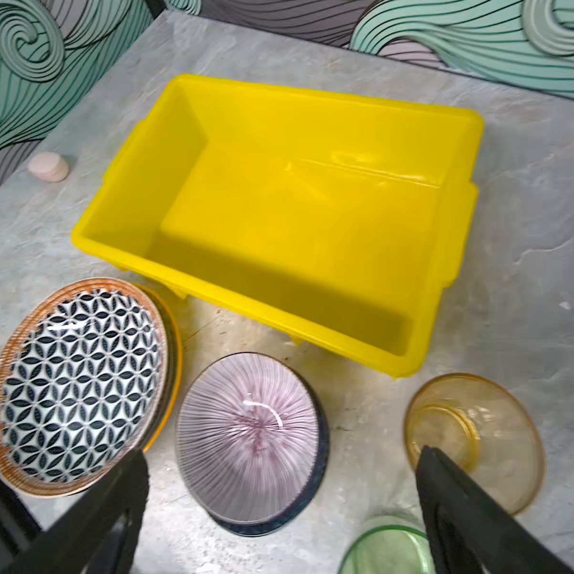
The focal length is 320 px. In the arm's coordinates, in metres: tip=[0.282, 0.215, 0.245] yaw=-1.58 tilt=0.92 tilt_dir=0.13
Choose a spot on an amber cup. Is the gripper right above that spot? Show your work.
Amber cup: pixel (479, 436)
Where the gripper would land: (317, 454)
Gap right in the image ≈ 0.137 m
Gap up in the image ≈ 0.010 m
Image right, in the arm's axes = (cos(yaw), sin(yaw)) = (cos(-1.58), sin(-1.58)) = (-0.009, -1.000)
Image up, in the arm's axes = (-sin(yaw), cos(yaw)) = (1.000, -0.009)
Move = gap right * image right + gap up * image up = 0.137 * (-0.009, -1.000) + 0.010 * (1.000, -0.009) = (0.009, -0.137) m
New position = tip + move = (0.282, 0.215) + (0.009, -0.137) = (0.291, 0.078) m
Length of the move = sqrt(0.009^2 + (-0.137)^2) = 0.137 m
Lined up (within 0.02 m)? 0.137 >= 0.02, so no
